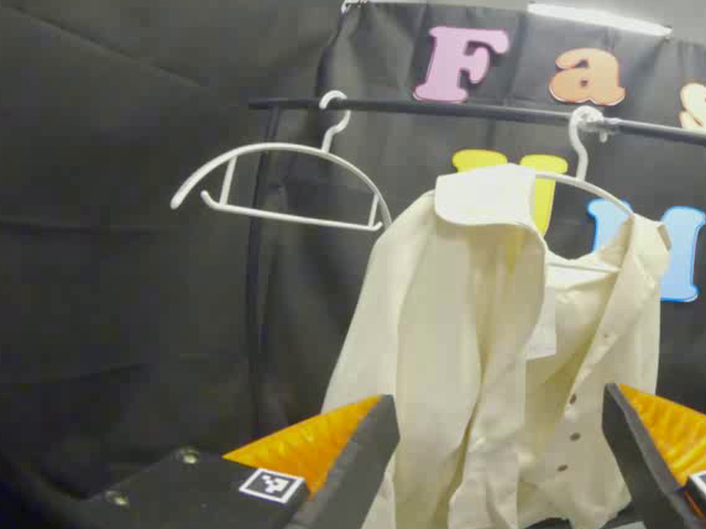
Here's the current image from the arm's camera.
The cream shirt at (496,344) is how far from the camera? No need to be exact. Reply in plain English.
Somewhere near 31cm.
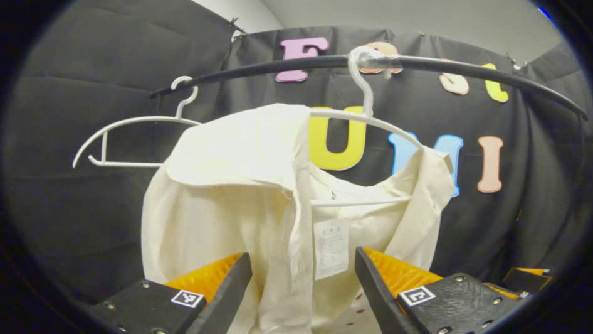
The point at (423,36) is how far from the camera? No need to be exact. Reply in plain English.
Somewhere near 75cm.
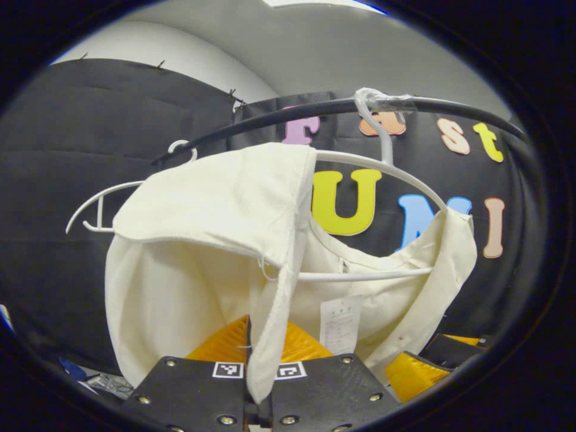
The black rail at (293,111) is how far from the camera? No need to be exact. Reply in plain English.
Somewhere near 20cm.
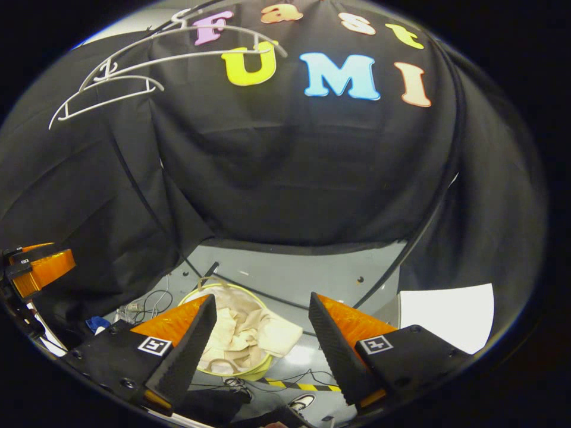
The point at (299,117) is how far from the camera? No need to be exact. Reply in plain English.
Somewhere near 83cm.
